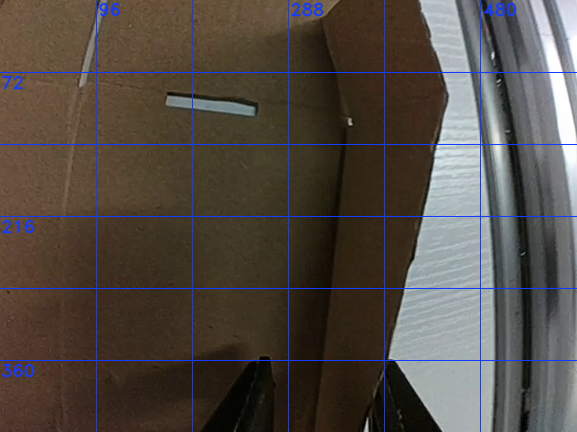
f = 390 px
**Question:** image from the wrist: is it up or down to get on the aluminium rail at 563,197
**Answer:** Up.

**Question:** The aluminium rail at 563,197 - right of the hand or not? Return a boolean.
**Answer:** True

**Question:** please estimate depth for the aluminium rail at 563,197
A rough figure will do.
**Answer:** About 14 cm.

